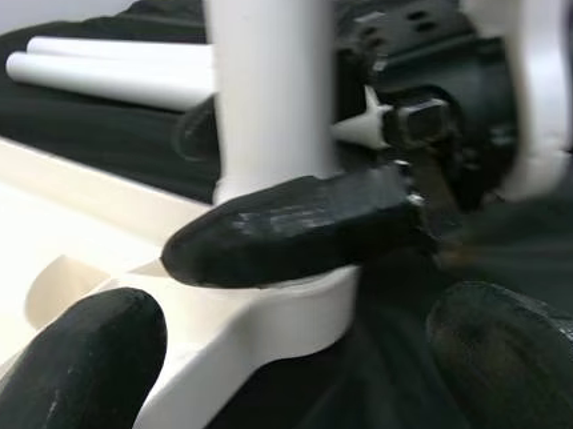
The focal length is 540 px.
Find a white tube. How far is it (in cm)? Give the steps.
Position in the image: (268, 4)
Opposite edges: (218, 80), (331, 74)
Span in the image = √((331 − 218)² + (80 − 74)²) = 113 px
Real span ≈ 3.3 cm
Depth = focal length × real span ÷ span in the image = 540 × 3.3 ÷ 113 = 15.8 cm
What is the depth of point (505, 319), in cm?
8.0
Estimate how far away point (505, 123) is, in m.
0.141
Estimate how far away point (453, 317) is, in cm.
9.4
